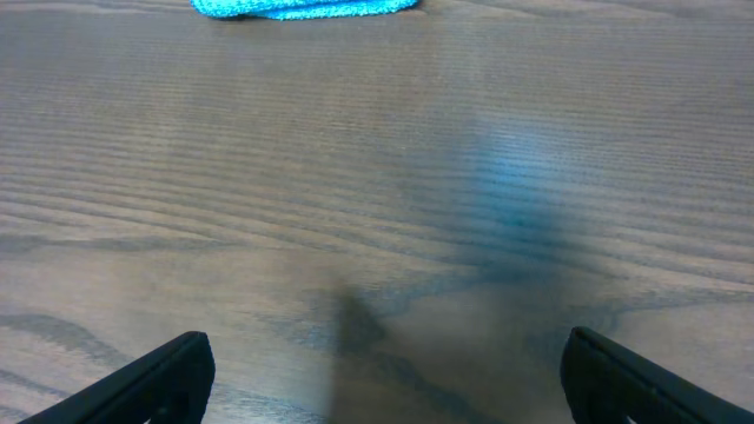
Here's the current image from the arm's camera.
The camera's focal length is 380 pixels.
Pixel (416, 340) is 0.0 centimeters above the table.
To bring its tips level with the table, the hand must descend 7.9 centimeters.
